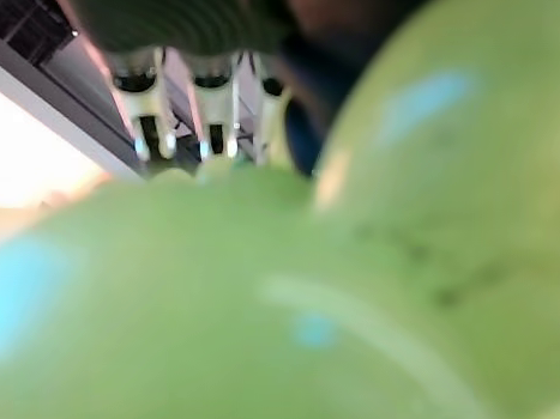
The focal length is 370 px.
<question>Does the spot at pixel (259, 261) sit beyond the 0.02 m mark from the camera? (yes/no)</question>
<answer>Yes</answer>
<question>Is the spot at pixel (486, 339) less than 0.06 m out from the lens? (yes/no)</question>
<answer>Yes</answer>
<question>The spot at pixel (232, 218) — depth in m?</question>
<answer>0.053</answer>
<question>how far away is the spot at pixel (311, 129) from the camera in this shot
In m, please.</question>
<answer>0.054</answer>
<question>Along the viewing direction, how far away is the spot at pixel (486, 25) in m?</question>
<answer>0.038</answer>
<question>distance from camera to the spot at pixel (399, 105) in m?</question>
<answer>0.040</answer>
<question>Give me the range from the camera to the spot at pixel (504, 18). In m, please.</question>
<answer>0.037</answer>
